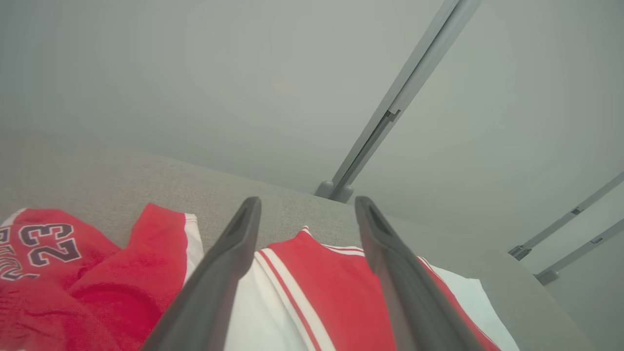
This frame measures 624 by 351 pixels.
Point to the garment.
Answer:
(316, 287)

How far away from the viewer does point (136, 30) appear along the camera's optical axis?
41.5 centimetres

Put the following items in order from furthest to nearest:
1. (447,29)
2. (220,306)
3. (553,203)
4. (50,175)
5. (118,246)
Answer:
(553,203) → (447,29) → (50,175) → (118,246) → (220,306)

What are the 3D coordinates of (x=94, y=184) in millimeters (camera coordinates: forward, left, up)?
(241, 225, 3)

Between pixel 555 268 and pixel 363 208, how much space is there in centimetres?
138.6

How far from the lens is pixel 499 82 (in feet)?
1.89

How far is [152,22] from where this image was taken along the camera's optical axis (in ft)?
1.34

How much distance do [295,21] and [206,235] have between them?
1.379ft

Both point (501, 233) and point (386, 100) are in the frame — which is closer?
point (386, 100)

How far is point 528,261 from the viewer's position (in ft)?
3.54

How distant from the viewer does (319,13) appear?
1.447ft

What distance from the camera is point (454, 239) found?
0.52m

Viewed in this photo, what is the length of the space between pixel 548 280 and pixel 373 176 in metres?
0.98

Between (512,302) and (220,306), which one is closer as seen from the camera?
(220,306)

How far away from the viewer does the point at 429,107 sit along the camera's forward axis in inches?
23.65

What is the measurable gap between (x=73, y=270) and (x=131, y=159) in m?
0.18

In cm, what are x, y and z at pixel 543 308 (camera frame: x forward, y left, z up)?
(46.4, -47.2, -24.7)

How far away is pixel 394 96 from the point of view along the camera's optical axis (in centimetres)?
57.1
